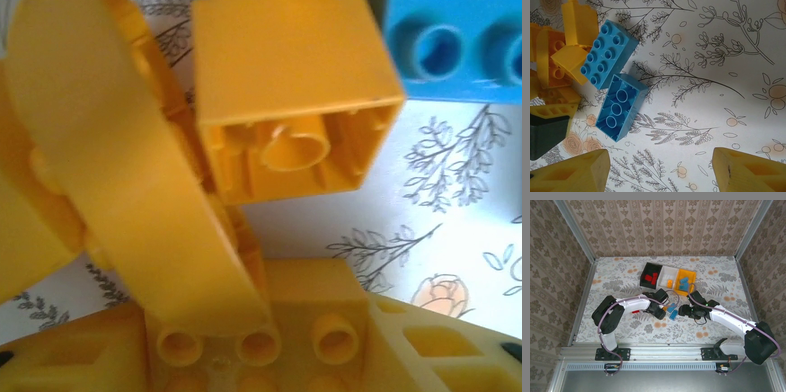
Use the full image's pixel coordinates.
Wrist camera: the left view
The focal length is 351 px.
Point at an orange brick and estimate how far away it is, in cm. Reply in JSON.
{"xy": [291, 92], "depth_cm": 5.2}
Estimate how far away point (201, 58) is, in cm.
5.6
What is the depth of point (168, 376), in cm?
7.8
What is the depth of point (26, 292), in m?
0.09
